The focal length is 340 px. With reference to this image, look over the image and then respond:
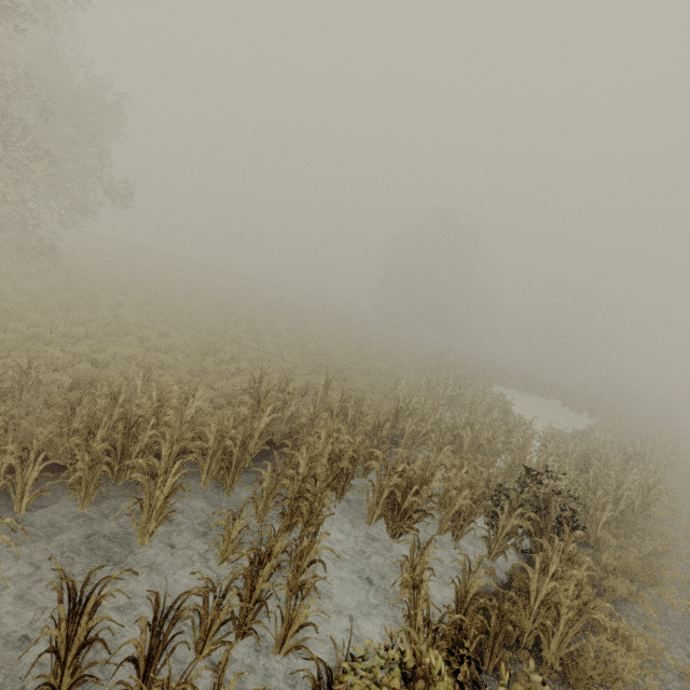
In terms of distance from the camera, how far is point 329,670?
151 inches

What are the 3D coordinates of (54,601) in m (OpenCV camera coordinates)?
(-3.78, 3.33, 4.48)

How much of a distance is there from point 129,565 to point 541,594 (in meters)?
6.45

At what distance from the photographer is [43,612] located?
14.2ft

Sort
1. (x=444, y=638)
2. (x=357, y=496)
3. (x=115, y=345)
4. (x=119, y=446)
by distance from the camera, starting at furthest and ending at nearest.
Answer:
(x=115, y=345), (x=357, y=496), (x=119, y=446), (x=444, y=638)

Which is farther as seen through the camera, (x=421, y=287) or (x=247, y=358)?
(x=421, y=287)

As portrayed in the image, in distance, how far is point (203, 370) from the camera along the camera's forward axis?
40.6 feet

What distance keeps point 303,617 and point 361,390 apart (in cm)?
1227

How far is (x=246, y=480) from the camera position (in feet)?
26.0

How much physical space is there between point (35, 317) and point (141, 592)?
36.0ft

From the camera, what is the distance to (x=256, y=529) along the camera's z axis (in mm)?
6668

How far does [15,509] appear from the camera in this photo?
17.5 feet

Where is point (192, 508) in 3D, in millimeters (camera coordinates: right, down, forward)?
(-2942, 3149, 6652)

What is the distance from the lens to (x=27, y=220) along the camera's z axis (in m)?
17.6

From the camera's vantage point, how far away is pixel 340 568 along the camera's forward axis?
645 centimetres

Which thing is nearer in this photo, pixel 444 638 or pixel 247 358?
pixel 444 638

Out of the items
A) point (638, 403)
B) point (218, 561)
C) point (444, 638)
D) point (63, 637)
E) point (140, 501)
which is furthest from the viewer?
point (638, 403)

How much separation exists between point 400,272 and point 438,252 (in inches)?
213

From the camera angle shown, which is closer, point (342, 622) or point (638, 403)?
point (342, 622)

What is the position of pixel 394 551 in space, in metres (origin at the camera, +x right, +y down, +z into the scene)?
(1.04, 4.38, 7.32)

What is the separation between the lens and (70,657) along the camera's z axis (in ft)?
11.4

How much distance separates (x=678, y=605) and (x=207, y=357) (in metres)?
15.6
